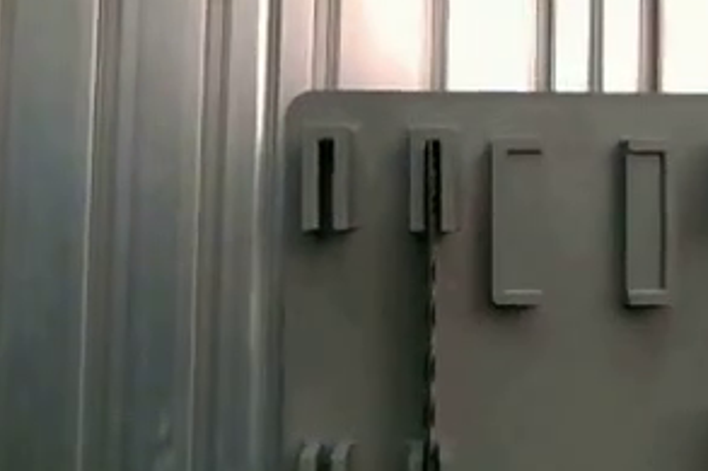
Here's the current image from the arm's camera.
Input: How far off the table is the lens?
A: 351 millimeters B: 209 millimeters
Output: A
